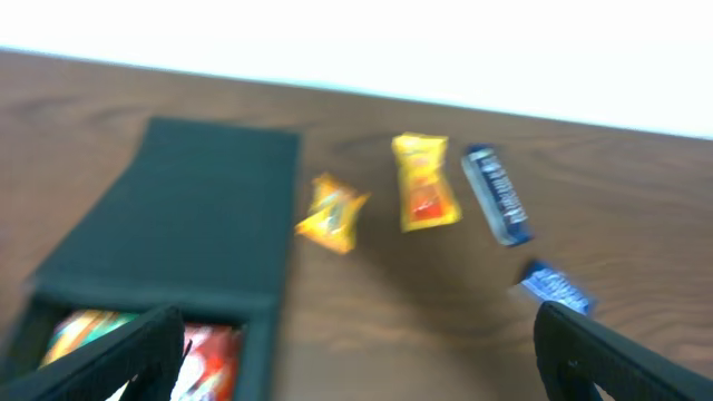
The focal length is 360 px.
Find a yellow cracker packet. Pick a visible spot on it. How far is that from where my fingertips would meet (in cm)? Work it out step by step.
Where the fingertips would meet: at (352, 331), depth ≈ 9.5 cm
Yellow cracker packet: at (325, 227), depth ≈ 41.4 cm
Ahead = object depth - fingertip depth = 41.4 - 9.5 = 31.9 cm
Right of the fingertips ≈ -3.1 cm
Down from the fingertips ≈ -0.2 cm
Total distance = √(ahead² + right² + down²) = √(31.9² + (-3.1)² + (-0.2)²) = 32.1 cm
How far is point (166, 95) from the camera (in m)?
0.487
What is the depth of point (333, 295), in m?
0.401
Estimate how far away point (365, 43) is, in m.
0.502
